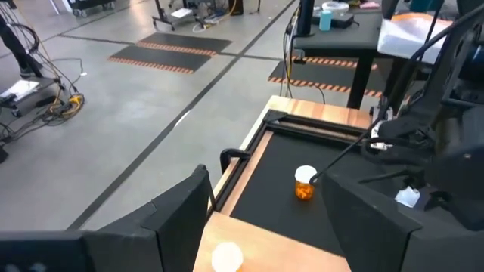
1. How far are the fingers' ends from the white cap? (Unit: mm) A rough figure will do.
Approx. 293 millimetres
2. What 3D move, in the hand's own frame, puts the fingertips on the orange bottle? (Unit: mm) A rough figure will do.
Right by 113 millimetres, then down by 205 millimetres, then forward by 346 millimetres
